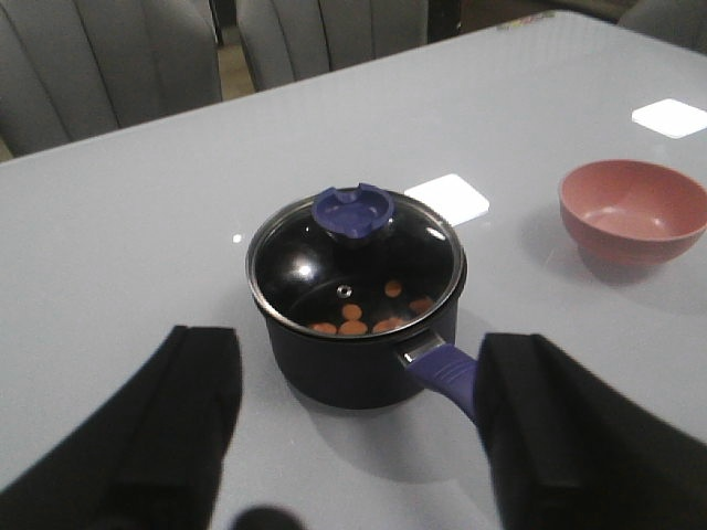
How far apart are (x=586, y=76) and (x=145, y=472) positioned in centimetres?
92.4

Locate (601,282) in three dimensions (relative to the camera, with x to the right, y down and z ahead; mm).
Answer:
(230, 39, 507)

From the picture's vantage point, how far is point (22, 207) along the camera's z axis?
69.0 centimetres

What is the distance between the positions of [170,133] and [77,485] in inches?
32.08

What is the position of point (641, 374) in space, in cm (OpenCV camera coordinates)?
(22.3, 10.4, 42.5)

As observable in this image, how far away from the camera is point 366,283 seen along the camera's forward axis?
1.335ft

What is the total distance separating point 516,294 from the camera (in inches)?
19.80

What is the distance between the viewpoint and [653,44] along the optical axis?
93.2 cm

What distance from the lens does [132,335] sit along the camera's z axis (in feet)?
1.645

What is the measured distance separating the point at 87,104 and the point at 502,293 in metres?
1.084

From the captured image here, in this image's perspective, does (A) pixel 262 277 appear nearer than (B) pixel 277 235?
Yes

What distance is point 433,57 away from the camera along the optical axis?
0.971 metres

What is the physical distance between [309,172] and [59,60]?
780 millimetres

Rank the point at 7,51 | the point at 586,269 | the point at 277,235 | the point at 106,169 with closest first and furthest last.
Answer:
the point at 277,235, the point at 586,269, the point at 106,169, the point at 7,51

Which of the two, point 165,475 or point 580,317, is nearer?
point 165,475

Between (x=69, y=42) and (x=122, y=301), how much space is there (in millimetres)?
872

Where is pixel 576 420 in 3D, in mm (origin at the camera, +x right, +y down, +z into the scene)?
(34, 28, 84)

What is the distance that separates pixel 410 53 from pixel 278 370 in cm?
72.3

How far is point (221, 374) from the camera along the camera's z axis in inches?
3.73

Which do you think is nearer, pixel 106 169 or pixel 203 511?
pixel 203 511

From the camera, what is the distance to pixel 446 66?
0.936 m

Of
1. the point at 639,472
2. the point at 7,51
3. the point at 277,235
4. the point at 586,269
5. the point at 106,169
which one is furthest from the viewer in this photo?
the point at 7,51

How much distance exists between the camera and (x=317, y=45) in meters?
1.360
